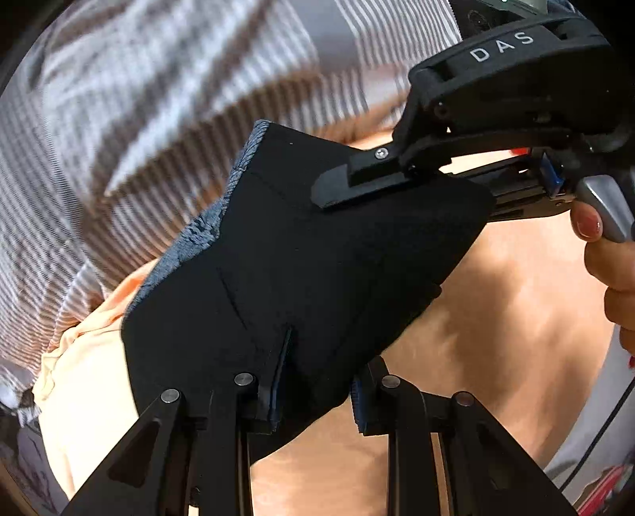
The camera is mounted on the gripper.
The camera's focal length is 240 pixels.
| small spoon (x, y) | Not visible |
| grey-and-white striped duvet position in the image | (x=139, y=131) |
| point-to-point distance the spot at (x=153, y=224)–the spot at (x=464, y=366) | 34 cm |
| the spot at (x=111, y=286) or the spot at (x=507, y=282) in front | The spot at (x=507, y=282) |
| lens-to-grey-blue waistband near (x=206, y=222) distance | 19 cm |
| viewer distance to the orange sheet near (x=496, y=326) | 18 cm |
